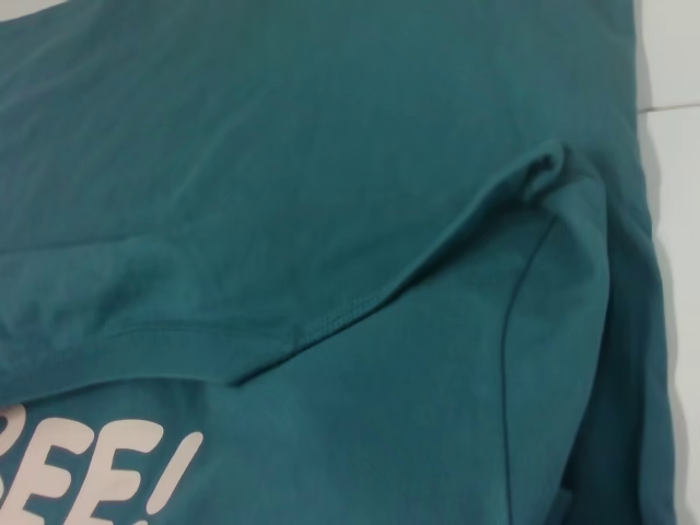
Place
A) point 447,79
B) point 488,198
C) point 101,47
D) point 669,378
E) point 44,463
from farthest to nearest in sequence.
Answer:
point 101,47 → point 447,79 → point 44,463 → point 488,198 → point 669,378

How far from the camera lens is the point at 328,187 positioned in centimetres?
33.4

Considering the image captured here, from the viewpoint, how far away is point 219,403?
28.7cm

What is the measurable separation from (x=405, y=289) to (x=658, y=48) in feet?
0.542

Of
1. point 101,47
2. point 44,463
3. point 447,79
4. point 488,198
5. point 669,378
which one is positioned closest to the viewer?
point 669,378

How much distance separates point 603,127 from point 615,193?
38 mm

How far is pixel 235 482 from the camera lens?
263mm

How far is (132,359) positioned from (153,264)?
55mm

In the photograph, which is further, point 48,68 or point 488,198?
point 48,68

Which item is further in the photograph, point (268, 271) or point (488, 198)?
point (268, 271)

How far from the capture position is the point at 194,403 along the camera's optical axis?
0.292 meters

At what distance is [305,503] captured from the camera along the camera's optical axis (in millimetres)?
248

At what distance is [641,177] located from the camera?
0.272 meters

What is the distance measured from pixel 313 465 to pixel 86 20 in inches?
17.01

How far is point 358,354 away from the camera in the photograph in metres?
0.274

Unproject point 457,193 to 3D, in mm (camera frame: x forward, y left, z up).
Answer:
(302, -46, 33)

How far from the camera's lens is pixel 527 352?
0.243m

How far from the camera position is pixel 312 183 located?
1.117ft

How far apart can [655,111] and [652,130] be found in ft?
0.038

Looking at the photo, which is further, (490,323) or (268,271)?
(268,271)

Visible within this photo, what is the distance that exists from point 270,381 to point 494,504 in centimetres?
10.7

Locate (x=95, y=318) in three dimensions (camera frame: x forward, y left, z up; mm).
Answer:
(343, 134, -27)

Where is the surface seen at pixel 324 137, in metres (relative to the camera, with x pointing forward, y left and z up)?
(0.356, 0.017, 0.069)
